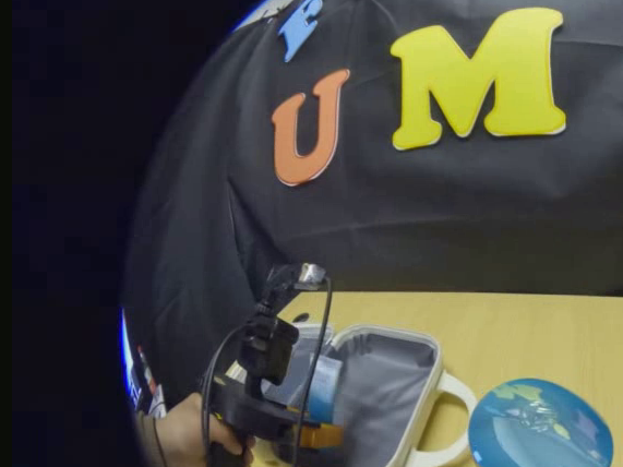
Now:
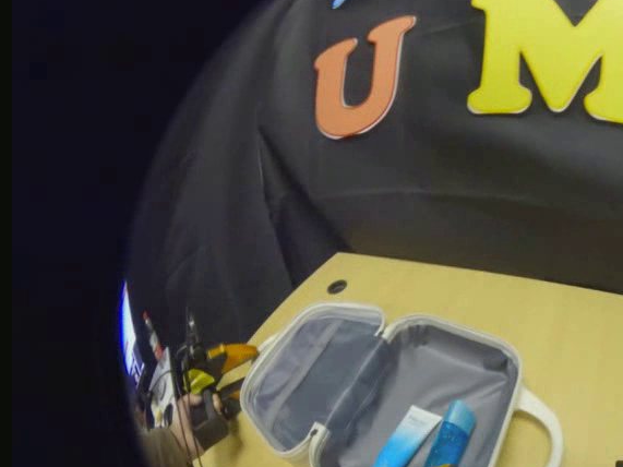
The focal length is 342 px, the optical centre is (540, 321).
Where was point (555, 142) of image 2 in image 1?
[465, 162]
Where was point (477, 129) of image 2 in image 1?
[402, 163]
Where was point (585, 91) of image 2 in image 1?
[484, 113]
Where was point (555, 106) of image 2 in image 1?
[461, 132]
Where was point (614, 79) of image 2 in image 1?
[507, 97]
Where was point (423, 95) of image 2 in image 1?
[358, 139]
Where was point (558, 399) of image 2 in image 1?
[482, 384]
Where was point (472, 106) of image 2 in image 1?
[397, 144]
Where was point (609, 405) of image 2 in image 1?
hidden
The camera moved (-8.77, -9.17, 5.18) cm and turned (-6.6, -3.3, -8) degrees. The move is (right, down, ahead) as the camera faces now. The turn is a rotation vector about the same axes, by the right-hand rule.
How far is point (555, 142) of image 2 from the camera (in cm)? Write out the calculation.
Same point in image 1: (465, 162)
Lens distortion: too large to triangulate
Depth ~ 51.7 cm
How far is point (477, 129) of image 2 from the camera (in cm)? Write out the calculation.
Same point in image 1: (402, 163)
Lens distortion: too large to triangulate
Depth ~ 53.6 cm
